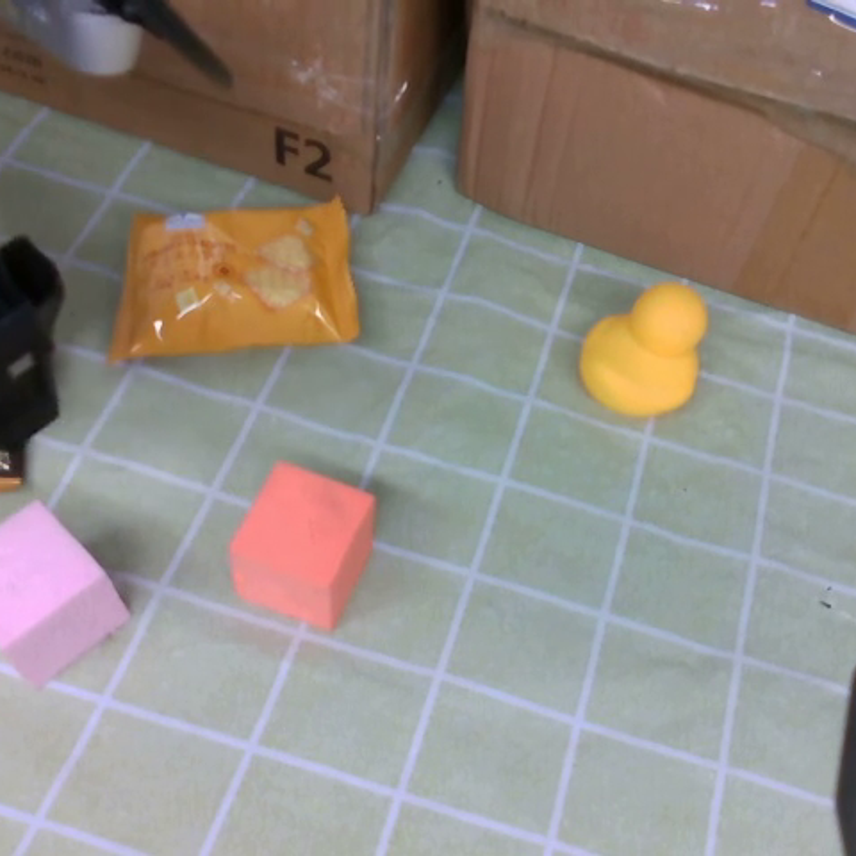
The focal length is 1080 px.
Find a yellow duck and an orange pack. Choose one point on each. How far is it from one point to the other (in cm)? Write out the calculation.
Yellow duck: pixel (637, 355), depth ~ 41.1 cm
Orange pack: pixel (222, 280), depth ~ 40.1 cm
Offset across the image ~ 15.7 cm
Depth offset = 41.1 - 40.1 = 1.0 cm
Straight-line distance = sqrt(offset across the image**2 + depth offset**2) = sqrt(15.7**2 + 1.0**2) = 15.7 cm
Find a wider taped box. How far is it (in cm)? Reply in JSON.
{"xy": [341, 79], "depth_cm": 40.8}
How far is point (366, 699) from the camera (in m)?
0.348
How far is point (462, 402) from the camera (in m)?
0.418
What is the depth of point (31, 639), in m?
0.315
